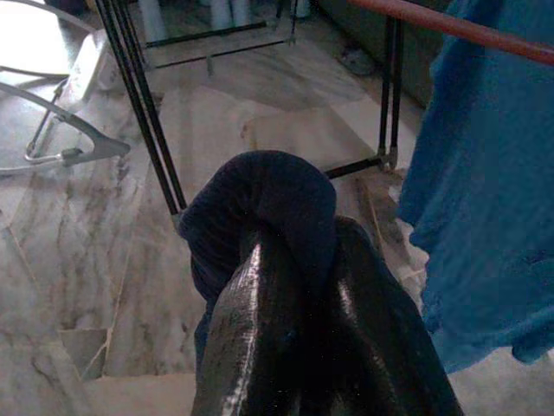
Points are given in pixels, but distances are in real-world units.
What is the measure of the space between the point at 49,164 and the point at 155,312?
1.720 feet

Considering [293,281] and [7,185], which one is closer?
[293,281]

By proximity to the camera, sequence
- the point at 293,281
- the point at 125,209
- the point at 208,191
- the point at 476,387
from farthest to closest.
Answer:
the point at 125,209 > the point at 476,387 > the point at 208,191 > the point at 293,281

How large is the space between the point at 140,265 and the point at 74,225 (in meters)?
0.212

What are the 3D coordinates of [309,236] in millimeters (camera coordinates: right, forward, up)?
(6, 70, -6)

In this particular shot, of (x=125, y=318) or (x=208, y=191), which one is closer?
(x=208, y=191)

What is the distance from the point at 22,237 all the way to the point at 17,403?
1.230ft

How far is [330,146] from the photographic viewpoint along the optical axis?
1049 millimetres

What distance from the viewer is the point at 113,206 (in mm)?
890

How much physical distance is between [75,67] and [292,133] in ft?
2.041

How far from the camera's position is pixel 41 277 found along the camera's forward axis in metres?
0.778

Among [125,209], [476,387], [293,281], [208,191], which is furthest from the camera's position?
[125,209]

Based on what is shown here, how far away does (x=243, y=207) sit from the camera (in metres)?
0.083

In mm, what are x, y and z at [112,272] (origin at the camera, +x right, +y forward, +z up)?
(-381, 790, -149)

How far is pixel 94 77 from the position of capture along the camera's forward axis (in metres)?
0.882

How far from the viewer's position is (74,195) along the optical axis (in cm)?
90.4

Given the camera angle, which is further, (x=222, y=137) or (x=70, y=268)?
(x=222, y=137)

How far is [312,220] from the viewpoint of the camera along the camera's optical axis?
0.071 metres

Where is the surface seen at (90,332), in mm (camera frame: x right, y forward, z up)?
(-389, 714, -258)

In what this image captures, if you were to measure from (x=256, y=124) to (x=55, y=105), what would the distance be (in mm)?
527

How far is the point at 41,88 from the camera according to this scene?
1124 millimetres

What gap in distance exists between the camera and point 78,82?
34.60 inches

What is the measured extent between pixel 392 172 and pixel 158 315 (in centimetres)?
71.6
